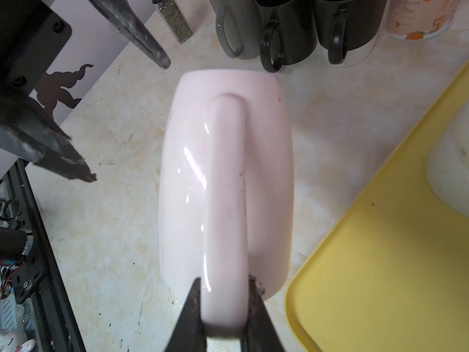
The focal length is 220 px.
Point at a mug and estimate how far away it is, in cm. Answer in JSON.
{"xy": [226, 190], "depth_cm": 7.7}
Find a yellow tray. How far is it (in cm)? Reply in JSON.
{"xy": [422, 287], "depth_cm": 19.9}
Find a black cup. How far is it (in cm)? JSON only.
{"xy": [279, 10], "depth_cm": 29.6}
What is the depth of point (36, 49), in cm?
13.5
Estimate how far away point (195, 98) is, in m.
0.10
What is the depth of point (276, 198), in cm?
10.2
